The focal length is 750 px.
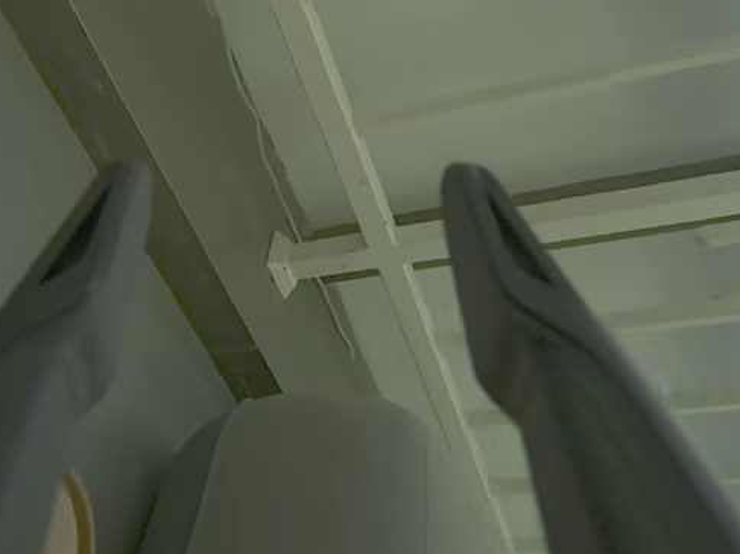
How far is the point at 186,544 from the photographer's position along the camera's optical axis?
70.8 cm

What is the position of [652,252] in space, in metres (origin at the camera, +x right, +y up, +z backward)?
(0.399, 0.040, -1.133)

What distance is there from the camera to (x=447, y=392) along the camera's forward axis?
119.8 cm

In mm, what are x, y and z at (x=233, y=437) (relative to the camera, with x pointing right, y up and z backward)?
(-140, -162, -781)

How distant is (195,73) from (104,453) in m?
0.460

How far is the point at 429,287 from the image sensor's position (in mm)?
1264

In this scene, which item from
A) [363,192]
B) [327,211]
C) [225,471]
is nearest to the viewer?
[225,471]

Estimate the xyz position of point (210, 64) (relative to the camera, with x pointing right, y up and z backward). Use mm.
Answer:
(-211, 282, -949)

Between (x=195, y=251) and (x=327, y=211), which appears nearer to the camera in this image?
(x=195, y=251)

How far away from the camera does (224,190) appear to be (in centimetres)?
94.0

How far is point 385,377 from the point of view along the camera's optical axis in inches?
57.63

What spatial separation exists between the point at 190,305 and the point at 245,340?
0.288 ft

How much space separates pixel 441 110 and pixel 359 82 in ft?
0.579

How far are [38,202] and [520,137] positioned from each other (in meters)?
0.668

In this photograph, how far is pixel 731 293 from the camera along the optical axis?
3.748ft

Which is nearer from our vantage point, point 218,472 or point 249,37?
point 218,472

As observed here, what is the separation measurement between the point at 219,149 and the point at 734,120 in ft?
2.214

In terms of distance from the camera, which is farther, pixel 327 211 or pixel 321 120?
pixel 327 211

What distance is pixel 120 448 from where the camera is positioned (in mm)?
788

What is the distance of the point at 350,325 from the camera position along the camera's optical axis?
1.362 meters

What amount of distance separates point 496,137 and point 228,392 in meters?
0.516

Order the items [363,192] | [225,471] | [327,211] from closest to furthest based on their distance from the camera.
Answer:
[225,471] < [363,192] < [327,211]

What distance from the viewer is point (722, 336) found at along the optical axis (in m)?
1.162
